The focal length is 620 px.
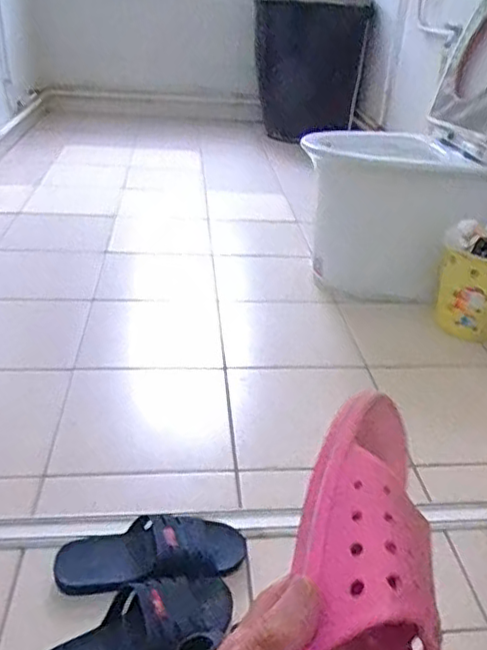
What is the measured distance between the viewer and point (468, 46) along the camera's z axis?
5.318ft

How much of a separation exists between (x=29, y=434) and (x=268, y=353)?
697 mm

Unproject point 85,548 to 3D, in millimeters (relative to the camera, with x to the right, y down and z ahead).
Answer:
(-235, 332, 947)

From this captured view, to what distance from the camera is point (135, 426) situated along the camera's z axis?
4.775 feet

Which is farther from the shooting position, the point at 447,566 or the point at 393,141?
the point at 393,141

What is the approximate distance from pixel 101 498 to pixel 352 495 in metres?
0.85

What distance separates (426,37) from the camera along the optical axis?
249.2cm

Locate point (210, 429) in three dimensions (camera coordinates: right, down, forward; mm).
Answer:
(-82, 260, 1574)

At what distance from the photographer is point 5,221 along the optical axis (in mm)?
1911

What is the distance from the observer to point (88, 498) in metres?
1.09

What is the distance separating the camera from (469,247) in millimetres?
1467

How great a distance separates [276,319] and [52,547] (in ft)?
3.48

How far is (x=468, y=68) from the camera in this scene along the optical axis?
1.60m

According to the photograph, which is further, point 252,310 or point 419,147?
point 252,310

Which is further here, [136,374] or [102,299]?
[102,299]

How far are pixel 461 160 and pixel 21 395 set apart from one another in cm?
123.4

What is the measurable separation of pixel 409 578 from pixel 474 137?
1581 millimetres

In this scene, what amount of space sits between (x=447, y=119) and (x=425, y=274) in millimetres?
430

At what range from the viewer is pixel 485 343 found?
157.2cm

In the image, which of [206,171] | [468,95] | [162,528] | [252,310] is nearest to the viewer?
[162,528]

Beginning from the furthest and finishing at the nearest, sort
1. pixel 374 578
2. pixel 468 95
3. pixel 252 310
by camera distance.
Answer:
pixel 252 310, pixel 468 95, pixel 374 578

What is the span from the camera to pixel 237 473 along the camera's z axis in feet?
3.70

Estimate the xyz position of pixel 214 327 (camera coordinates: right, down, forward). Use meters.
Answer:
(-0.086, 0.006, 1.872)
